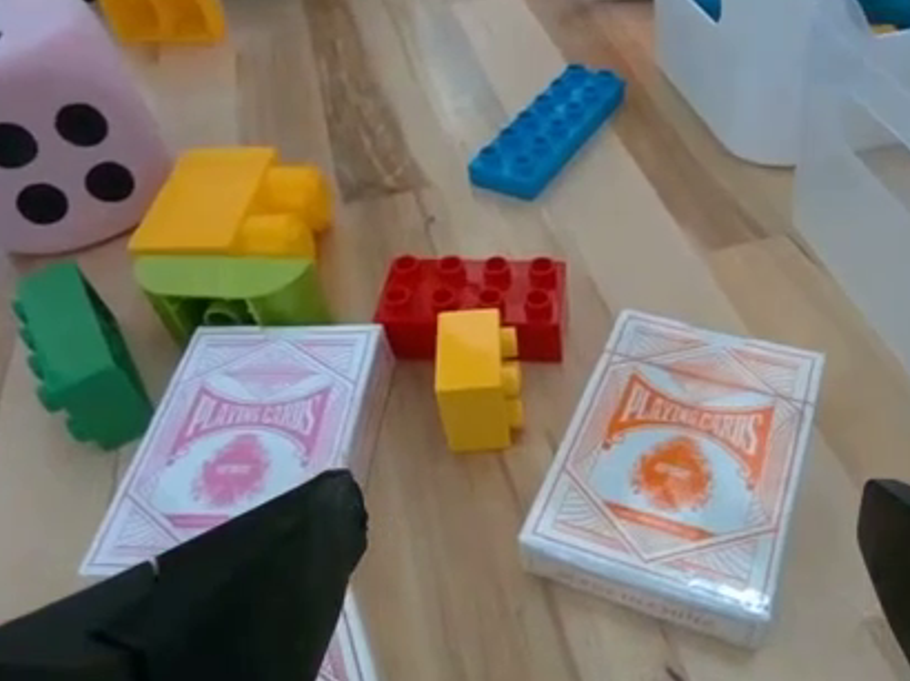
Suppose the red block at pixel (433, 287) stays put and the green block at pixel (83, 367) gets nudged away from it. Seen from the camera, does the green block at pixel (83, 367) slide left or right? Left.
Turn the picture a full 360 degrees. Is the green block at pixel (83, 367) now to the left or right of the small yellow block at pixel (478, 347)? Left.
